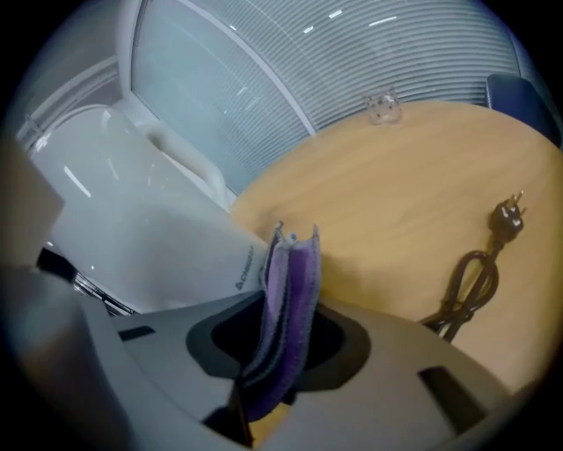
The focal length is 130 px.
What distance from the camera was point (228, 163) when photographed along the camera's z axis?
1058 mm

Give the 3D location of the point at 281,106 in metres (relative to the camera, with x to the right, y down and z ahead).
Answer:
(-0.007, -0.605, 0.545)

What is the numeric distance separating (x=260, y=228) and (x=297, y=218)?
94 millimetres

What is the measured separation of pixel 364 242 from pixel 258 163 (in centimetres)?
97.5

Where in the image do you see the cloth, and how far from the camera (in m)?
[286, 308], 0.079 m

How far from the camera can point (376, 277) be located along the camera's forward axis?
4.01 inches

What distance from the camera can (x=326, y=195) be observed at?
0.738 ft

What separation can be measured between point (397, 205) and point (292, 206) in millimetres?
181

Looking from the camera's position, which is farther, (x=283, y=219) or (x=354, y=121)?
(x=354, y=121)

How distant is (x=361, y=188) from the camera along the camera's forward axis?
18.3cm

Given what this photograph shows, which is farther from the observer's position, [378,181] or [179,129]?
[179,129]

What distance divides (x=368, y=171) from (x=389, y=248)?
5.95 inches

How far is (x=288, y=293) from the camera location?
8.3cm

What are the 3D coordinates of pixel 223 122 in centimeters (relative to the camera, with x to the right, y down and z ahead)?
(-40.5, -69.6, 73.2)

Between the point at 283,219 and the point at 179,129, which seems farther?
the point at 179,129

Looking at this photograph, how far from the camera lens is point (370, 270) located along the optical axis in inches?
4.31

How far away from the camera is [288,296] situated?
82 millimetres

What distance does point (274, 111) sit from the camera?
22.78 inches
